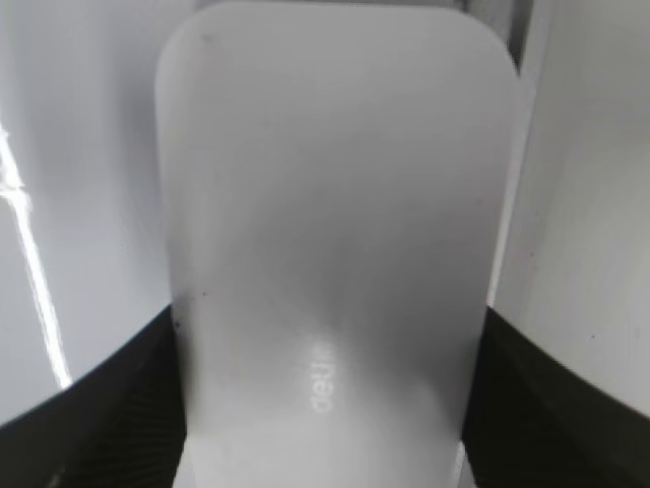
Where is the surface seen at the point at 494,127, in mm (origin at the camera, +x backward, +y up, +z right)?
(-85, 17, 28)

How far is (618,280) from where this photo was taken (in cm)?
14.8

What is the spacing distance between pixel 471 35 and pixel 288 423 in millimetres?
83

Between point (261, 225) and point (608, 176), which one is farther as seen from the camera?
point (608, 176)

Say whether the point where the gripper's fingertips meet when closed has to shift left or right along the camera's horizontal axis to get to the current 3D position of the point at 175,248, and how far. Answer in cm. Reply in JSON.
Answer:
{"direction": "left", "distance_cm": 2.8}

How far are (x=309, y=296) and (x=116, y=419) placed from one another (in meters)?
0.038

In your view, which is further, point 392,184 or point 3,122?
point 3,122

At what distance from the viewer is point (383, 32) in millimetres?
81

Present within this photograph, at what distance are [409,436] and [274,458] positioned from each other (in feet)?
0.097

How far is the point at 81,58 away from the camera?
11.5 centimetres

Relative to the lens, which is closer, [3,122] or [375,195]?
[375,195]

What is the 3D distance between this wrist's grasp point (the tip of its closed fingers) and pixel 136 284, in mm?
56

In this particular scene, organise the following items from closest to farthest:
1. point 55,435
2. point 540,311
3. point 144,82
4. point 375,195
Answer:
point 55,435 < point 375,195 < point 144,82 < point 540,311

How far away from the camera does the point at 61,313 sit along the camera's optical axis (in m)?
0.143

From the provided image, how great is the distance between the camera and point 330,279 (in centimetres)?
9.4

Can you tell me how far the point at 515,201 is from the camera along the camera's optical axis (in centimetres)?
13.7

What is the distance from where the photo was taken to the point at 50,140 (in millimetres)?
123

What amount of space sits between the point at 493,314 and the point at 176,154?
70 mm

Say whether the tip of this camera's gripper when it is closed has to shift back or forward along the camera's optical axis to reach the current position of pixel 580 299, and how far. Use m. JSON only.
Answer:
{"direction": "forward", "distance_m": 0.030}

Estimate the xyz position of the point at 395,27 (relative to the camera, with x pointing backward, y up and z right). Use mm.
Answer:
(-81, 32, 11)

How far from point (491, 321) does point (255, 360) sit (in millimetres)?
48

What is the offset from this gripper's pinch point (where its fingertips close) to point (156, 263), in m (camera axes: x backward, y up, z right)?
(-0.016, 0.015, -0.045)

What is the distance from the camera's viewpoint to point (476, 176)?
8.8 centimetres

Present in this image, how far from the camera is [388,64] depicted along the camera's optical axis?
82mm

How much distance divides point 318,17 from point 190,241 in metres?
0.046

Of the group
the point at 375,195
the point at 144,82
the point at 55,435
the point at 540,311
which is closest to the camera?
the point at 55,435

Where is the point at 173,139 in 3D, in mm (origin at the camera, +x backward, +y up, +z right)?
(-88, 15, -27)
